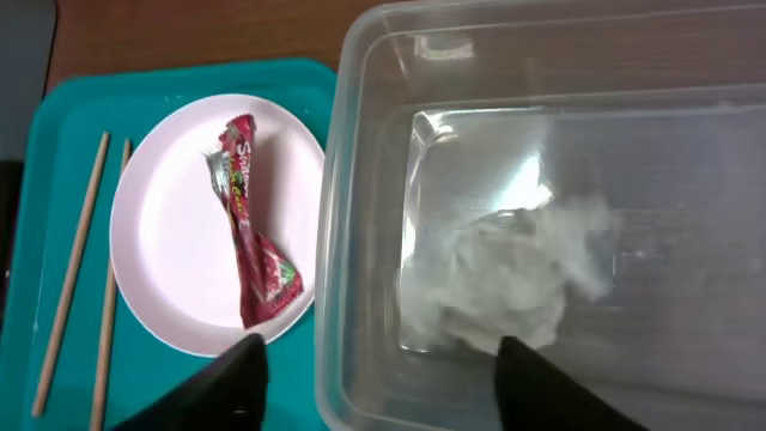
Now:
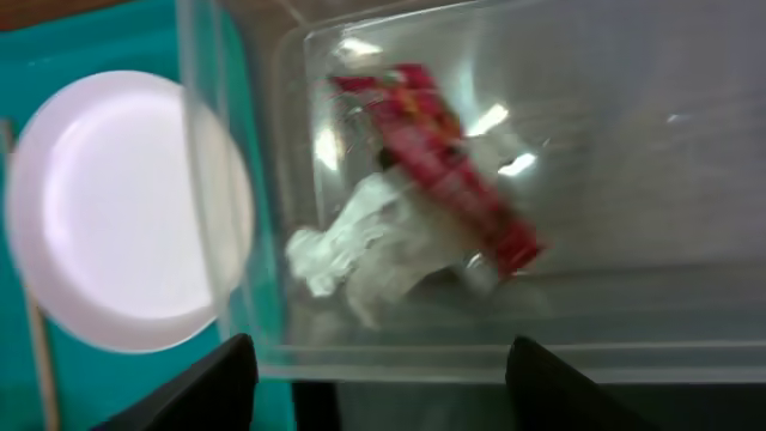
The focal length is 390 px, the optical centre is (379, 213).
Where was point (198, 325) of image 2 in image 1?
hidden
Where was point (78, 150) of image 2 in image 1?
[180, 172]
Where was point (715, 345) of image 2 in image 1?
out of view
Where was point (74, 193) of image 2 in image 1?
[165, 210]
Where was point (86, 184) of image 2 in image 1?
[178, 205]
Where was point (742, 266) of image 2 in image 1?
out of view
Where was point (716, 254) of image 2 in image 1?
out of view
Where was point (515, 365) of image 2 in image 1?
on the gripper
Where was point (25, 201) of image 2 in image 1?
[121, 209]
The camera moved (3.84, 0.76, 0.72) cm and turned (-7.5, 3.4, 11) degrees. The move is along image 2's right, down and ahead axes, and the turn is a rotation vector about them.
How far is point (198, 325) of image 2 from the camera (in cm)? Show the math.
Same point in image 1: hidden, so can't triangulate
Depth ≈ 25.7 cm
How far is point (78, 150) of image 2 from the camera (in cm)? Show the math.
Same point in image 1: (180, 172)
Lens distortion: small
Without the rotation = (180, 172) rotated by (7.5, -3.4, -11) degrees = (137, 161)
Shift in x = 137 - 78 = 59 px
Pixels from centre = 137 - 379 = -242 px
Depth = (focal length · move right - pixels from centre · move ahead) / shift = (390 · 3.84 - (-242) · 0.72) / 59 = (1497.6 - (-174.24)) / 59 = 1671.84 / 59 = 28.3 cm
